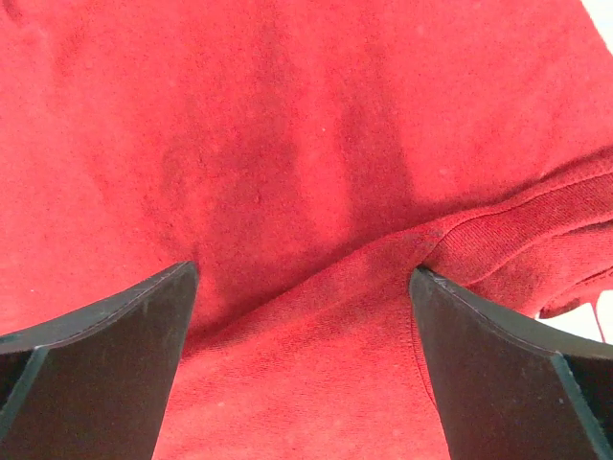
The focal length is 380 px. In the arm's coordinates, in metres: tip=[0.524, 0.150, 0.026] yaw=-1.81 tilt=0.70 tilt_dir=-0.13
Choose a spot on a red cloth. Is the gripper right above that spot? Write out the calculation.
Red cloth: at (313, 149)
Where the gripper would land: (301, 272)
Offset right in the picture ≈ 0.004 m
Offset up in the picture ≈ 0.049 m
Picture right, in the arm's axes = (cos(yaw), sin(yaw)) = (cos(-1.81), sin(-1.81)) = (-0.237, -0.972)
Picture up, in the arm's axes = (-sin(yaw), cos(yaw)) = (0.972, -0.237)
Move = offset right · picture right + offset up · picture up = 0.004 · (-0.237, -0.972) + 0.049 · (0.972, -0.237) = (0.047, -0.016) m
New position = tip + move = (0.524, 0.150) + (0.047, -0.016) = (0.571, 0.134) m
Length of the move = √(0.047² + (-0.016)²) = 0.050 m
Lined up (within 0.02 m)? 0.050 ≥ 0.02, so no
